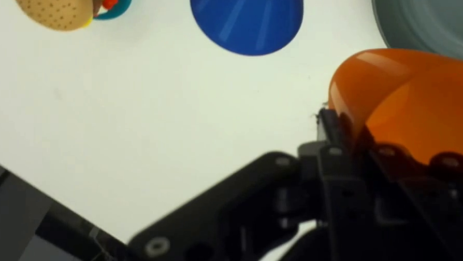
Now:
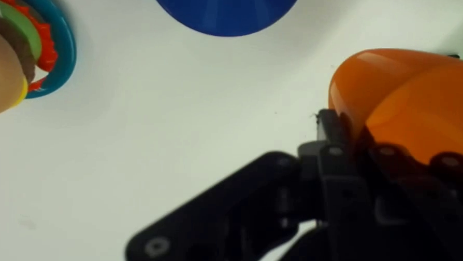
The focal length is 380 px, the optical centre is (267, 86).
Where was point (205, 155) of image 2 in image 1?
[199, 100]
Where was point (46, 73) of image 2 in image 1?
[106, 10]
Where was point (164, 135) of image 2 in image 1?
[175, 75]
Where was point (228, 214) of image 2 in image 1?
on the gripper
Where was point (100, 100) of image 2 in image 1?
[137, 36]
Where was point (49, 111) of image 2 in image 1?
[99, 30]
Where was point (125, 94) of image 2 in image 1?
[156, 39]
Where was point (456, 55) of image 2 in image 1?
hidden
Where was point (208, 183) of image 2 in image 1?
[195, 118]
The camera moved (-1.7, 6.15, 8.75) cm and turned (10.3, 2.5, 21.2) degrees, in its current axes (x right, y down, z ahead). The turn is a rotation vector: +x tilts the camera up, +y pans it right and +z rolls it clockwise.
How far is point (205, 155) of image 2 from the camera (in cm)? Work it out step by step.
In image 1: (199, 100)
Lens distortion: small
Without the rotation = (199, 100) rotated by (-10.3, -2.5, -21.2) degrees = (203, 196)
Shift in y = 196 - 155 = 41 px
Pixels from centre = 196 - 86 = 110 px
Depth = (focal length * move down - pixels from centre * move ahead) / shift = (380 * 6.15 - 110 * 8.75) / 41 = (2337 - 962.5) / 41 = 1374.5 / 41 = 33.5 cm
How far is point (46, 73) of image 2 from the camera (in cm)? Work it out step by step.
In image 1: (106, 10)
Lens distortion: small
Without the rotation = (106, 10) rotated by (-10.3, -2.5, -21.2) degrees = (83, 144)
Shift in y = 144 - 73 = 71 px
Pixels from centre = 144 - 86 = 58 px
Depth = (focal length * move down - pixels from centre * move ahead) / shift = (380 * 6.15 - 58 * 8.75) / 71 = (2337 - 507.5) / 71 = 1829.5 / 71 = 25.8 cm
